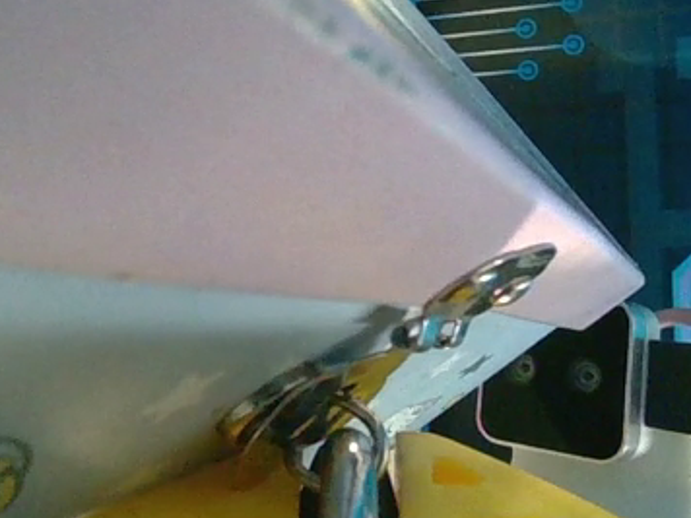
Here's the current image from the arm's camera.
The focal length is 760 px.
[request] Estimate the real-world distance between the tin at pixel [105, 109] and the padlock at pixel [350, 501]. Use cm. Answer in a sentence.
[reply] The real-world distance between the tin at pixel [105, 109] and the padlock at pixel [350, 501] is approximately 4.3 cm.
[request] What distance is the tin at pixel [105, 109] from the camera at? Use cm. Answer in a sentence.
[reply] The tin at pixel [105, 109] sits 3.9 cm from the camera.
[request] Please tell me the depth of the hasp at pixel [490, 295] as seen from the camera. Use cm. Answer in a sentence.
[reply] The depth of the hasp at pixel [490, 295] is 9.5 cm.
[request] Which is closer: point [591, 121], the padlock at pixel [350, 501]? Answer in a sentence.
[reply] Of point [591, 121] and the padlock at pixel [350, 501], the lower depth value goes to the padlock at pixel [350, 501].
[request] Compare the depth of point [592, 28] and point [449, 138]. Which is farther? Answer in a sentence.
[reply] Of point [592, 28] and point [449, 138], the more distant from the viewpoint is point [592, 28].
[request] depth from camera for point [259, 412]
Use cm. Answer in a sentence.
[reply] The range from the camera to point [259, 412] is 8.2 cm.
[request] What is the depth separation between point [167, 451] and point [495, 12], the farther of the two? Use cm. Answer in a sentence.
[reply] Behind point [167, 451], at a greater camera distance, sits point [495, 12], by 58.1 cm.
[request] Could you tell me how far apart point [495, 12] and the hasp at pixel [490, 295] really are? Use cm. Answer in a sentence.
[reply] Measured in 3D, the distance from point [495, 12] to the hasp at pixel [490, 295] is 61.6 cm.
